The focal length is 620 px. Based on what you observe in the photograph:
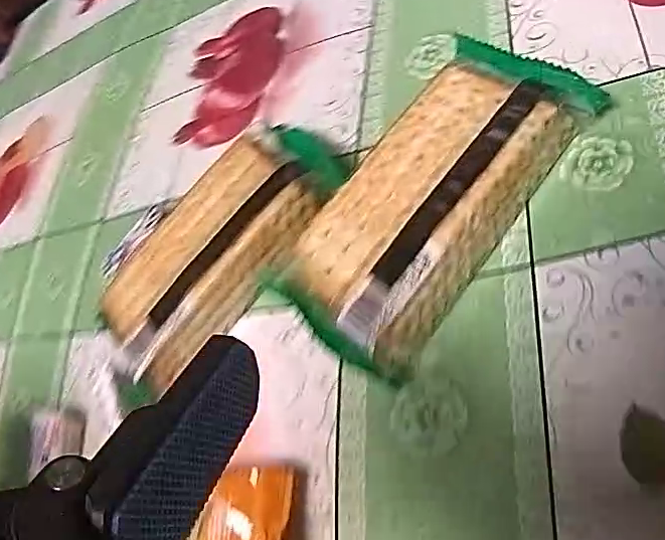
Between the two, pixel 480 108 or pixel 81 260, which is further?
pixel 81 260

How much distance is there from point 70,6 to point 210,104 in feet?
1.00

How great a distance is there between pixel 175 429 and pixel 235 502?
89 millimetres

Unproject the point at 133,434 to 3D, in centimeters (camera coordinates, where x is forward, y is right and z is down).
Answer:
(9.0, -3.1, 2.5)

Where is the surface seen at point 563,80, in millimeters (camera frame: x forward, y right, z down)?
(168, 67, -56)

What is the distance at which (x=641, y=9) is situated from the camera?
182 mm

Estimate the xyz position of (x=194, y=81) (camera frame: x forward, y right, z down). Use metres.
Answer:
(0.302, -0.074, -0.091)

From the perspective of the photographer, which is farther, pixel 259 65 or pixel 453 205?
pixel 259 65

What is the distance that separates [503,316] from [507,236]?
0.03m

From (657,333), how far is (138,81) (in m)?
0.30

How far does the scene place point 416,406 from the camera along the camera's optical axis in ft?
0.55

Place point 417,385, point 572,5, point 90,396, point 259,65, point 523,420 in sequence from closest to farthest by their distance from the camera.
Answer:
point 523,420 → point 417,385 → point 572,5 → point 90,396 → point 259,65

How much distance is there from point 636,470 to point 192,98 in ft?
0.84

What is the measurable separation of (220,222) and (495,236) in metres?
0.09

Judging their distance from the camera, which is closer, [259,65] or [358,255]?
[358,255]

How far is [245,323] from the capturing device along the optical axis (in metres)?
0.21

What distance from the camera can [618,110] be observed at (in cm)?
17.2

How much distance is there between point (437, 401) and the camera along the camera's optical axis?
0.17 meters

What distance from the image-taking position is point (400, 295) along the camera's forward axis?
16.4 centimetres

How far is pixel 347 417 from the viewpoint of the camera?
0.583 ft

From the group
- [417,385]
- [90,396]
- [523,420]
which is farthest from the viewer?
[90,396]

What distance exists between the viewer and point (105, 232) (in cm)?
28.3

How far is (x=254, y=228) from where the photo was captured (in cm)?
20.2
